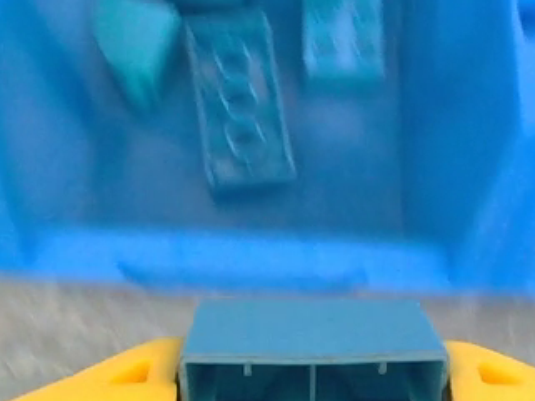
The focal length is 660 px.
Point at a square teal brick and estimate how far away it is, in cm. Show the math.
Location: (137, 27)
Edges: (95, 38), (168, 60)
Apparent size = sqrt((168 - 95)^2 + (60 - 38)^2) = 76 px
Actual size ≈ 2.7 cm
Distance from the camera = focal length * actual size / apparent size = 660 * 2.7 / 76 = 23.4 cm
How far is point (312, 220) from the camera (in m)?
0.26
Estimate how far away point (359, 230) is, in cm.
26.0
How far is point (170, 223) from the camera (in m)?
0.25
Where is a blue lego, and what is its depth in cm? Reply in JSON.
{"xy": [292, 385], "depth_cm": 8.2}
